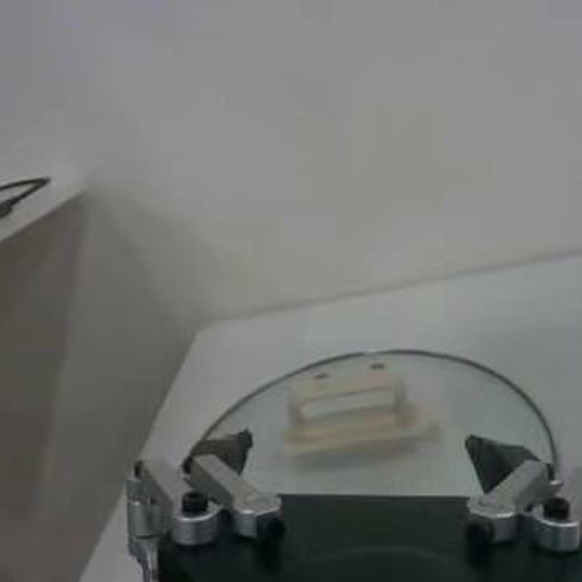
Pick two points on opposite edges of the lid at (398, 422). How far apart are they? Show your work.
Physical size ~ 26.5 cm
Endpoints: (221, 419), (546, 425)
Apparent size = sqrt((546 - 221)**2 + (425 - 419)**2) = 325 px
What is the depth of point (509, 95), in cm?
56.1
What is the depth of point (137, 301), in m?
0.659
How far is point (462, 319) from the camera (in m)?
0.557
